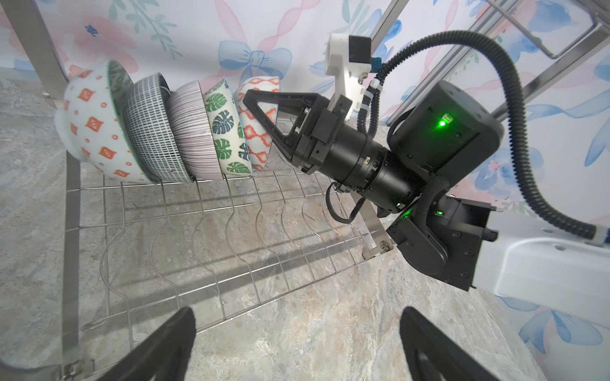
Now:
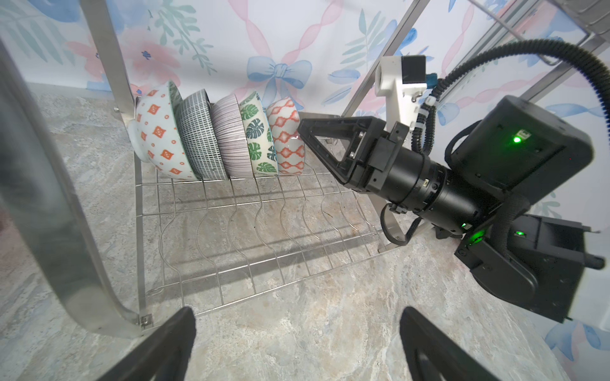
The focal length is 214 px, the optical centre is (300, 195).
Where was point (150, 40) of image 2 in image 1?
[95, 12]
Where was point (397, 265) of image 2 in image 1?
[382, 269]
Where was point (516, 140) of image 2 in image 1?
moved
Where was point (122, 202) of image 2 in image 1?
[57, 210]
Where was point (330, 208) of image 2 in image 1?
[312, 211]
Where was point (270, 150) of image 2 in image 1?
[241, 148]
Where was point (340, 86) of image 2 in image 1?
[322, 79]
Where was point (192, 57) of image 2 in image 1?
[151, 37]
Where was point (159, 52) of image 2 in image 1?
[108, 28]
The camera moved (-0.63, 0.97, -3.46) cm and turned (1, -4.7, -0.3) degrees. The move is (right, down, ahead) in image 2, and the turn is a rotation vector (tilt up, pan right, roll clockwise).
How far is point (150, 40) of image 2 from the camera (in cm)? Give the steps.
Match in image 1: (95, 12)
Lens distortion: small, but non-square pixels can throw off triangulation
Depth by eye ≈ 34.8 cm
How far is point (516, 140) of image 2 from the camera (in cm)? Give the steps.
Match in image 1: it moved, so can't triangulate
Depth by eye ≈ 15.7 cm
